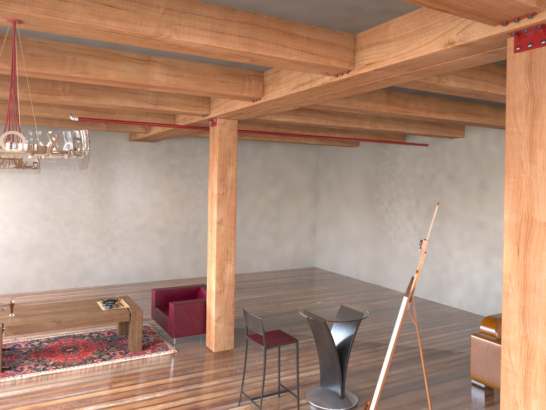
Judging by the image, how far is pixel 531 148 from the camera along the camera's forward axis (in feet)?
8.16

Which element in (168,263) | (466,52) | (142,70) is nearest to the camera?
(466,52)

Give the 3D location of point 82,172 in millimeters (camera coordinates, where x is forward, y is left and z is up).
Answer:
(9763, 3940, 227)

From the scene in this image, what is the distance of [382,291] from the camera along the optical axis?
32.5ft

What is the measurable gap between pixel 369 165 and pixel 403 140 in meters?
1.23

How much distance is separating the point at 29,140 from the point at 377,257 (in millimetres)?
9169

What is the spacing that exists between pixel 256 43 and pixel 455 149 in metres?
6.59

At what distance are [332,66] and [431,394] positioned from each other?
147 inches

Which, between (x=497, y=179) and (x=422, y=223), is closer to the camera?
(x=497, y=179)

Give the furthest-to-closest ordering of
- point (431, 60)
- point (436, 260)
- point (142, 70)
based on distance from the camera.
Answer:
point (436, 260) > point (142, 70) > point (431, 60)

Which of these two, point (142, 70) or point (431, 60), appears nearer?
point (431, 60)

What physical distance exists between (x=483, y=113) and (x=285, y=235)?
661 centimetres

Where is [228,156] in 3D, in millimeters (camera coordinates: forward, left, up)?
(6282, 592, 359)

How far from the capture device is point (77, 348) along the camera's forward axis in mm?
6232

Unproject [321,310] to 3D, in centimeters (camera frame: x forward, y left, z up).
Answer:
(495, -51, -134)

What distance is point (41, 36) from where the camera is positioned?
3784mm

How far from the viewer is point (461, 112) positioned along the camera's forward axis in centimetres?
636

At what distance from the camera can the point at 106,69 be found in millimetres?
4108

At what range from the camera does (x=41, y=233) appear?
941 centimetres

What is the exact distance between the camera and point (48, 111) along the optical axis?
6.54 m

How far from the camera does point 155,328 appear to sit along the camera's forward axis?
7.21 m

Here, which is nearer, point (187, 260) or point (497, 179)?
point (497, 179)

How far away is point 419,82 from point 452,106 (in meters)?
2.54
